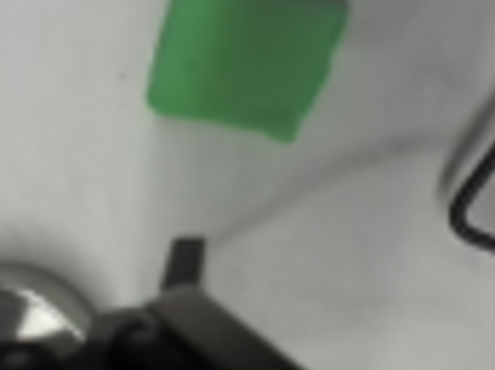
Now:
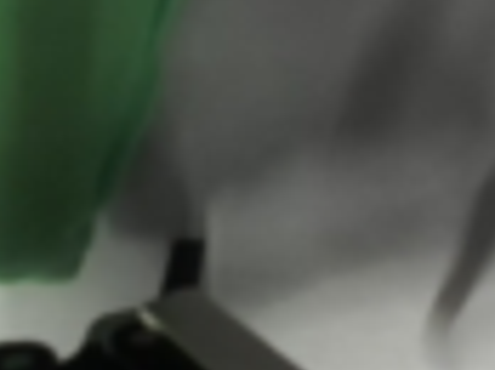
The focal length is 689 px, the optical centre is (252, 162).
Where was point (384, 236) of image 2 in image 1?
[406, 140]
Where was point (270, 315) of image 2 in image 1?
[356, 173]
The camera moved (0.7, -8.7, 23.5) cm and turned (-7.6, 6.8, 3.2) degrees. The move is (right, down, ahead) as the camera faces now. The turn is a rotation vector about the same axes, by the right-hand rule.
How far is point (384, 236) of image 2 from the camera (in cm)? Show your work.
In image 1: (406, 140)
Lens distortion: small
Without the rotation = (406, 140) rotated by (7.6, -6.8, -3.2) degrees = (319, 43)
Shift in y = 43 - 236 = -193 px
Pixels from centre = 43 - 162 = -119 px
Depth = (focal length × move down - pixels from centre × move ahead) / shift = (689 × (-8.7) - (-119) × 23.5) / (-193) = (-5994.3 - (-2796.5)) / (-193) = -3197.8 / (-193) = 16.6 cm
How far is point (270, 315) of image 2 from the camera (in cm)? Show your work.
In image 1: (356, 173)
Lens distortion: small
Without the rotation = (356, 173) rotated by (7.6, -6.8, -3.2) degrees = (272, 78)
Shift in y = 78 - 315 = -237 px
Pixels from centre = 78 - 162 = -84 px
Depth = (focal length × move down - pixels from centre × move ahead) / shift = (689 × (-8.7) - (-84) × 23.5) / (-237) = (-5994.3 - (-1974)) / (-237) = -4020.3 / (-237) = 17.0 cm
